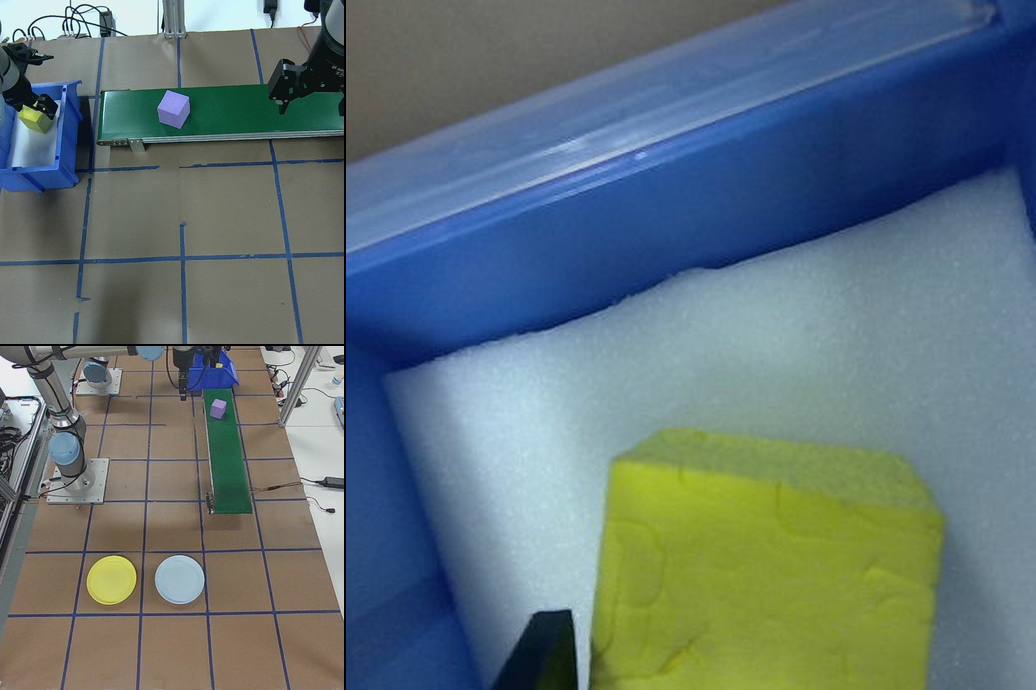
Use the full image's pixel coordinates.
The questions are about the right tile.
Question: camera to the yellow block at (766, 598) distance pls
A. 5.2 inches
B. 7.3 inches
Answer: A

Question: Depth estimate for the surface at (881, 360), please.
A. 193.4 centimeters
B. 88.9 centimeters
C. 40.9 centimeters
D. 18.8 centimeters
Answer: D

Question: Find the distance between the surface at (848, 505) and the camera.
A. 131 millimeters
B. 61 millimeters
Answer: A

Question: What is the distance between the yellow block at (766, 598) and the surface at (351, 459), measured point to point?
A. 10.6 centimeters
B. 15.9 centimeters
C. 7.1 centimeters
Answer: A

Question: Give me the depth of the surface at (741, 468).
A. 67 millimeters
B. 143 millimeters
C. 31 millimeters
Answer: B

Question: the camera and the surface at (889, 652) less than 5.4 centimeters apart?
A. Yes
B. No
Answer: B

